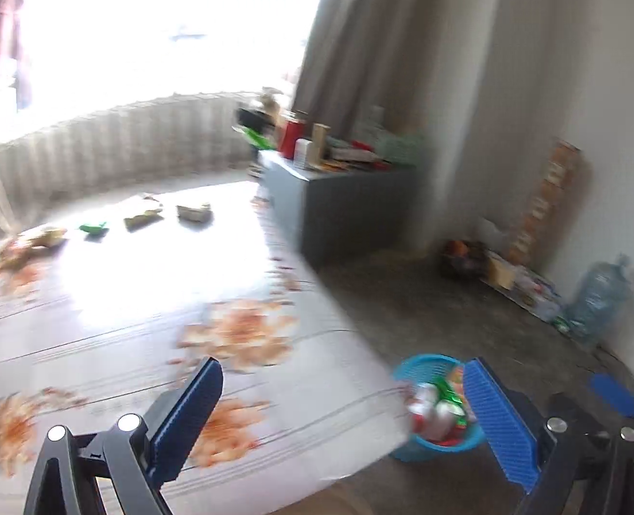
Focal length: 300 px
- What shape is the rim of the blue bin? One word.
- Round
- From this vantage point, how far off is the basket located at (436, 448)?
- The camera is 456 mm from the basket located at (436, 448).
- Straight-line distance, the basket located at (436, 448) to the spot at (134, 272)?
- They're about 616 mm apart.
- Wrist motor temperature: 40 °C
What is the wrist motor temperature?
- The wrist motor temperature is 40 °C.
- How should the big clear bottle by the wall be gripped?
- Hold it gently but firmly, as thin plastic can dent if squeezed hard.
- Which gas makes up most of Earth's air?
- Nitrogen
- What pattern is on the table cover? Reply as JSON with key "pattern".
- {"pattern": "floral"}
